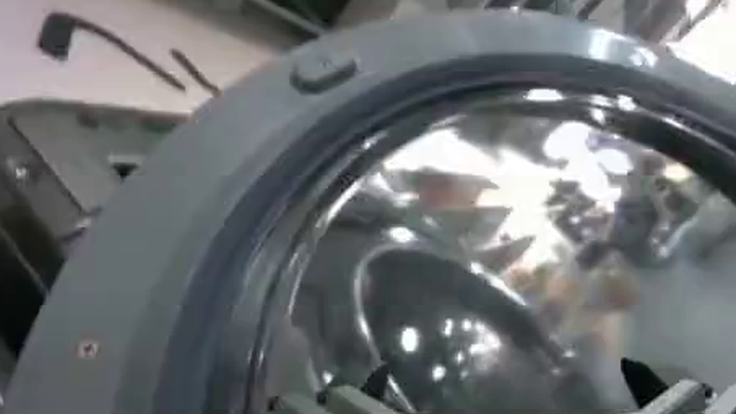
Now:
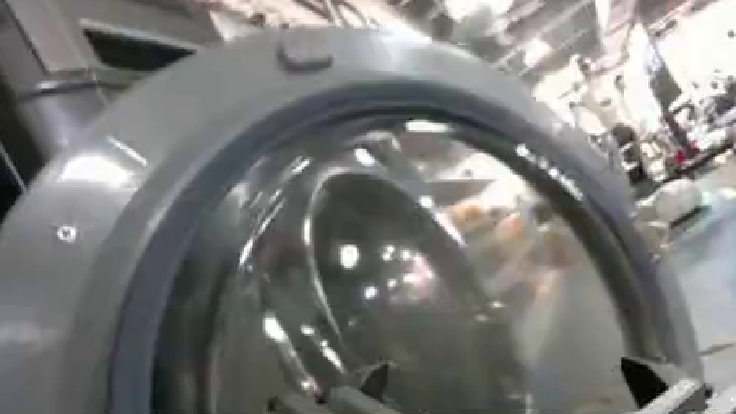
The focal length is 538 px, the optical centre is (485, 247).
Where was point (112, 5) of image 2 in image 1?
[138, 138]
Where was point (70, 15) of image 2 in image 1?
[100, 155]
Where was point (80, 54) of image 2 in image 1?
[111, 187]
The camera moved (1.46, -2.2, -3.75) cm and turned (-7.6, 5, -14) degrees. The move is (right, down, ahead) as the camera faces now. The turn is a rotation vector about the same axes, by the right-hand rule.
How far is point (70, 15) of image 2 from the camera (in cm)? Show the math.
Match in image 1: (100, 155)
Lens distortion: small
Corrected for the turn = (100, 155) rotated by (7.6, -5, 14) degrees = (52, -38)
Disparity in y = -38 - 15 = -53 px
Pixels from centre = -38 - 247 = -285 px
Depth = (focal length * move down - pixels from centre * move ahead) / disparity = (538 * (-2.2) - (-285) * (-3.75)) / (-53) = (-1183.6 - 1068.75) / (-53) = -2252.35 / (-53) = 42.5 cm
